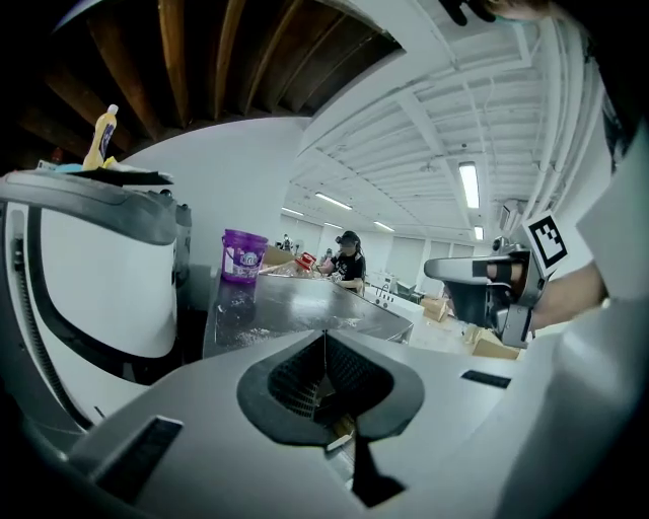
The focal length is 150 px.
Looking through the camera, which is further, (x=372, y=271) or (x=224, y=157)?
(x=372, y=271)

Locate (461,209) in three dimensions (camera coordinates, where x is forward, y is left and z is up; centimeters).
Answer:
(234.3, -269.8, 92.6)

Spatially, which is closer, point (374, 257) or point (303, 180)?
point (303, 180)

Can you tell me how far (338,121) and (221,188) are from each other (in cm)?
137.9

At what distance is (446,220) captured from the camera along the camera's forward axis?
11.474 ft

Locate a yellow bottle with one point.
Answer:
(102, 137)

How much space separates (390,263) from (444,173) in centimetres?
442.4

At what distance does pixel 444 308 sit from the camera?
11.964ft

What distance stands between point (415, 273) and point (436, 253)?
3.476ft

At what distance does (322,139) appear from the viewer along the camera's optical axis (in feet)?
5.564

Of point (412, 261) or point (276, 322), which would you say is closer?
point (276, 322)

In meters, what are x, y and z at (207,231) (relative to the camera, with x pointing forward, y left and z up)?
(1.195, 1.068, 0.227)

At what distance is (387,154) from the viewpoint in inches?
78.57

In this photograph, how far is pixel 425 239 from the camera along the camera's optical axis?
5.053 m

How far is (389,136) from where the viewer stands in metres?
1.612

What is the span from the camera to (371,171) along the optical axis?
8.575ft

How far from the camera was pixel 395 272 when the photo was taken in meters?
5.545

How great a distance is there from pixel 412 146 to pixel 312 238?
427.6 cm
